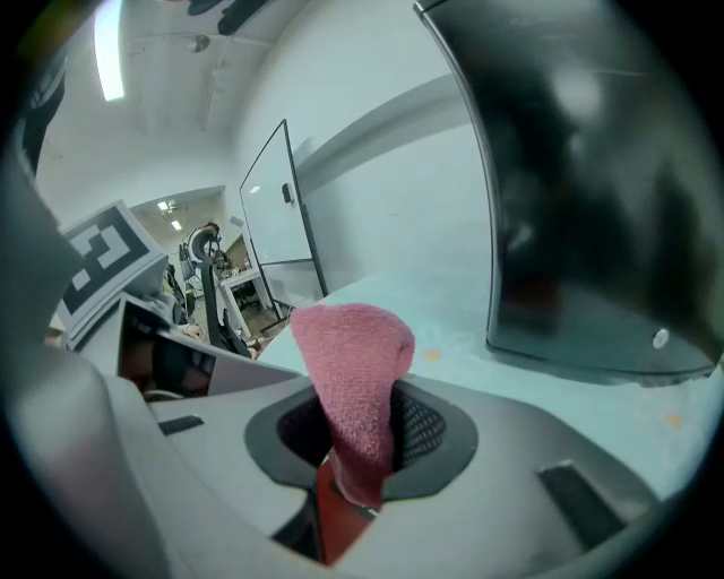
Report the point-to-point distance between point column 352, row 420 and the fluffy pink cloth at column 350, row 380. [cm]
I get 2.0 cm.
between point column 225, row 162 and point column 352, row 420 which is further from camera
Farther: point column 225, row 162
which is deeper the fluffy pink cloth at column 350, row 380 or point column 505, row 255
Point column 505, row 255 sits farther back.
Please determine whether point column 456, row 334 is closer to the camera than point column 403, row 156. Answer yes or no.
Yes
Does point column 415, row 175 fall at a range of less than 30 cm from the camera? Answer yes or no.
No
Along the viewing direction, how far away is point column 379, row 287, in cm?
Estimated at 52.9 cm.
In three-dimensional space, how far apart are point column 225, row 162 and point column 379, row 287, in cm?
I get 296.2 cm.
